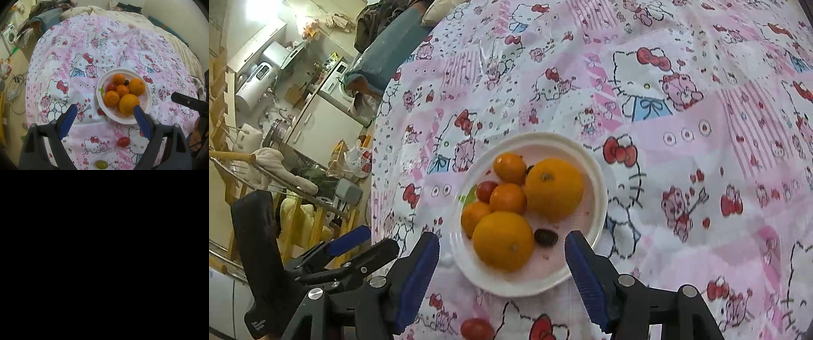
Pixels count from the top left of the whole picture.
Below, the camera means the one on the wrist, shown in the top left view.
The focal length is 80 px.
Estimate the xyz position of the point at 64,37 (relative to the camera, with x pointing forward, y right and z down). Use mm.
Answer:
(328, -214, -244)

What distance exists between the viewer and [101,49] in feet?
1.159

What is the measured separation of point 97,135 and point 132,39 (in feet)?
1.745

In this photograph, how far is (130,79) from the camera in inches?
11.78

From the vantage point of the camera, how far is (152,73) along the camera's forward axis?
0.330 meters

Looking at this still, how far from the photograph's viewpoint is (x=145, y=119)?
75 mm

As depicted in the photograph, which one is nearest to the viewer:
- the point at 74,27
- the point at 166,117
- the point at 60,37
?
the point at 166,117

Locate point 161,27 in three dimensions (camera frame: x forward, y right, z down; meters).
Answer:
(0.774, 0.874, -0.874)

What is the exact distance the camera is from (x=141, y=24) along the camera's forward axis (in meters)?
0.771

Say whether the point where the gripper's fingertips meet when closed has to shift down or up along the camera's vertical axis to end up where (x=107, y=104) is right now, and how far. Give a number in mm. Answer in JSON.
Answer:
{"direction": "down", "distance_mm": 24}

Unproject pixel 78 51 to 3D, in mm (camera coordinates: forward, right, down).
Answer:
(333, -119, -148)

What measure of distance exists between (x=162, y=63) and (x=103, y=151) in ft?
1.573

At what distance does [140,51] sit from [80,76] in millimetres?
366

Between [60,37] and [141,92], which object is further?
[60,37]

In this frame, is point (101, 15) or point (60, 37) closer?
point (60, 37)

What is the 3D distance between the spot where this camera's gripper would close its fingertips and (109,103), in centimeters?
9.3

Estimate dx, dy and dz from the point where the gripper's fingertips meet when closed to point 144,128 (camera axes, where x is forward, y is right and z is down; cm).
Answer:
(-6.0, 4.3, 1.4)

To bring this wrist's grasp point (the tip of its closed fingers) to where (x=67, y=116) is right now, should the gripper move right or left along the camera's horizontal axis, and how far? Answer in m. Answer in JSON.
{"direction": "left", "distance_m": 0.043}

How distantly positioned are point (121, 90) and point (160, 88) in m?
0.200

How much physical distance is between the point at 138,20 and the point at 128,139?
1300mm

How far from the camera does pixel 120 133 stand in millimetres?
200

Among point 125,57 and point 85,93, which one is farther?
point 125,57

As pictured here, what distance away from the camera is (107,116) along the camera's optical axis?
0.709 ft

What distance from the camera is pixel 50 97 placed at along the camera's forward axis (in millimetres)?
196

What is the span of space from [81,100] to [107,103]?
0.239 ft

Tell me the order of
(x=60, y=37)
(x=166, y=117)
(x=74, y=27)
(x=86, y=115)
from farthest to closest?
(x=74, y=27) → (x=60, y=37) → (x=166, y=117) → (x=86, y=115)

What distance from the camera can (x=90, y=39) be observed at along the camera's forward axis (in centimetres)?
39.5
